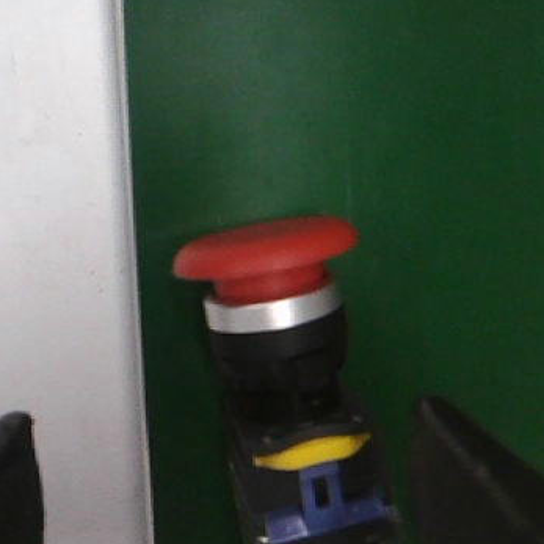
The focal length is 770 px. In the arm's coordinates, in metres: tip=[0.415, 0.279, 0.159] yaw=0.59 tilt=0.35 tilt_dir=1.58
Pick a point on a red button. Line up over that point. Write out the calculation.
Red button: at (270, 261)
Spot straight below the gripper: (178, 372)
Offset right in the picture ≈ 0.014 m
Offset up in the picture ≈ 0.029 m
Picture right, in the arm's axes = (cos(yaw), sin(yaw)) = (cos(0.59), sin(0.59)) = (0.831, 0.556)
Picture up, in the arm's axes = (-sin(yaw), cos(yaw)) = (-0.556, 0.831)
Move = offset right × picture right + offset up × picture up = 0.014 × (0.831, 0.556) + 0.029 × (-0.556, 0.831) = (-0.004, 0.032) m
Goal = tip + move = (0.415, 0.279) + (-0.004, 0.032) = (0.411, 0.311) m
Length of the move = √((-0.004)² + 0.032²) = 0.032 m
Lined up to begin with (within 0.02 m)? 0.032 ≥ 0.02, so no
